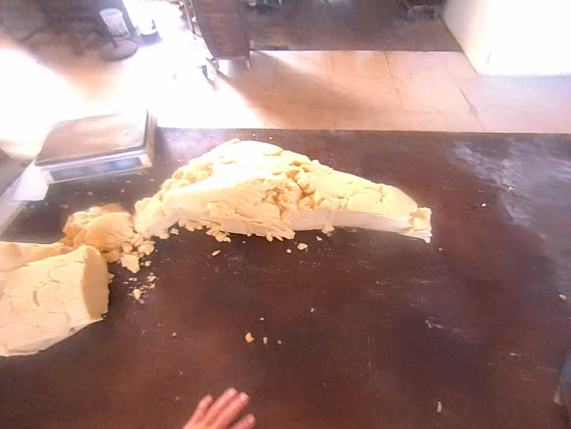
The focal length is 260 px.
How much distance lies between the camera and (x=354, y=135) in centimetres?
107.1

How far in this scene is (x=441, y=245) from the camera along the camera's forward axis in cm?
74.8

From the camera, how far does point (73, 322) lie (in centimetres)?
59.1

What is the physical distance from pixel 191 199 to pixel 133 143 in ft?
1.082

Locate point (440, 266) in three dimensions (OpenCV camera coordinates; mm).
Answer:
(421, 141, 713)

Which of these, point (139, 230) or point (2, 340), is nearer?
point (2, 340)

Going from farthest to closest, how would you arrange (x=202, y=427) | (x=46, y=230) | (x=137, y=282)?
(x=46, y=230)
(x=137, y=282)
(x=202, y=427)

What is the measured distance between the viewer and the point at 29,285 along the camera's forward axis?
60.1 centimetres

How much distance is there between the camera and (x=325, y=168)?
0.825 metres

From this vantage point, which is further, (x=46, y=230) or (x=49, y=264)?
(x=46, y=230)

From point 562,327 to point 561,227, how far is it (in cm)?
28.5

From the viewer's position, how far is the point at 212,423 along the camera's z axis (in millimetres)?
498

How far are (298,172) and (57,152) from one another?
873 mm

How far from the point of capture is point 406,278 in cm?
69.2

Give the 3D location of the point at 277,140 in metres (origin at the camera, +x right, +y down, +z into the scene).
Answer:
(-0.034, -0.299, 1.061)

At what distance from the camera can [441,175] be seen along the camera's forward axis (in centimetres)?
91.0

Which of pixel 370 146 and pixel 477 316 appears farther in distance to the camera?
pixel 370 146

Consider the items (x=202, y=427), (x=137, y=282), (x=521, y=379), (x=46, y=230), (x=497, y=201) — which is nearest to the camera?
(x=202, y=427)

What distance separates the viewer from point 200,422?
50.2 centimetres

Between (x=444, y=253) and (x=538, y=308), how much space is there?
0.226 meters

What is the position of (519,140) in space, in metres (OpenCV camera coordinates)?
(0.873, -0.278, 0.977)

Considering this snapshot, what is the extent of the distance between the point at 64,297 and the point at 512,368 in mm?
986

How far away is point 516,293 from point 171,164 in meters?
1.140
